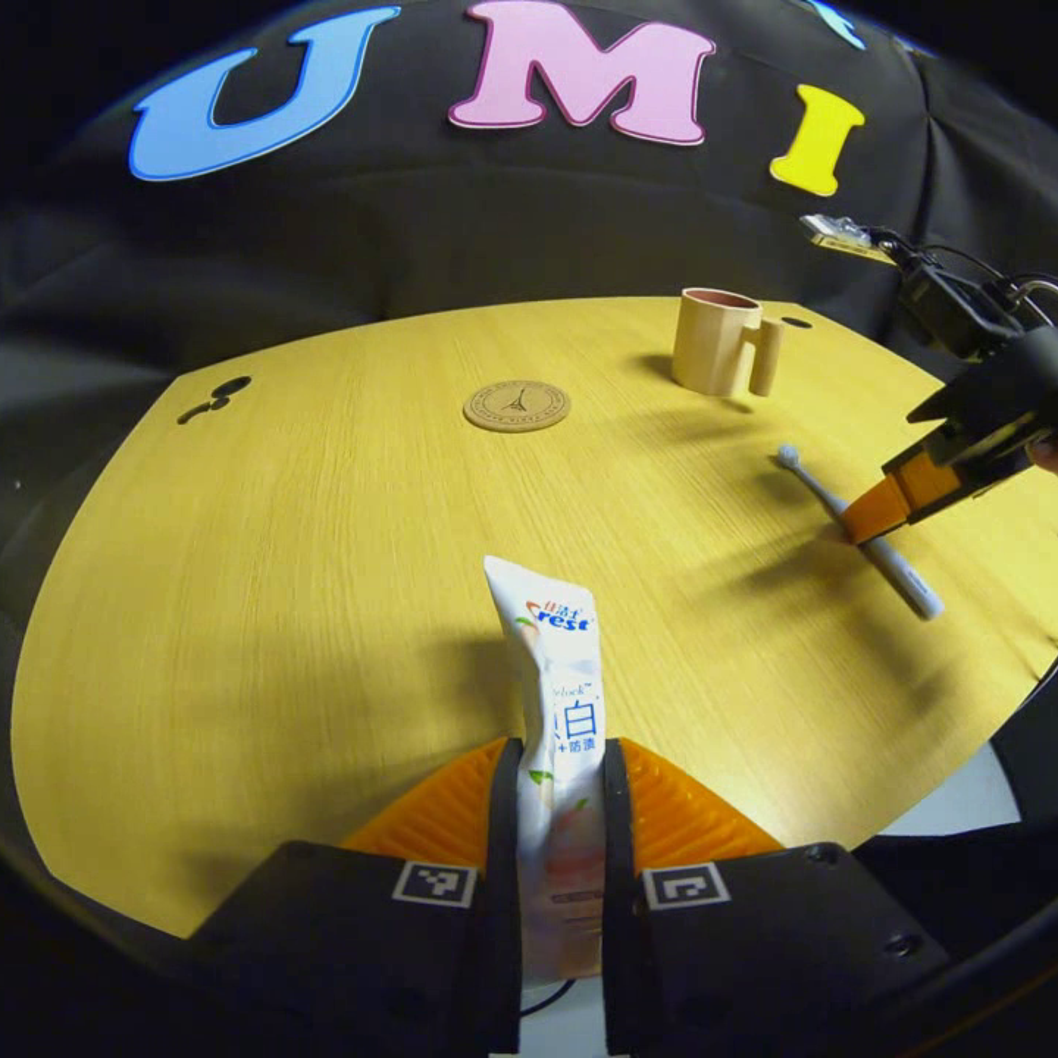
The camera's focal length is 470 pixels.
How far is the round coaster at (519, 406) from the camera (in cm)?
40.2
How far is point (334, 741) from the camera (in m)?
0.18
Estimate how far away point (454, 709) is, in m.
0.20
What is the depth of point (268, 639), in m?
0.22
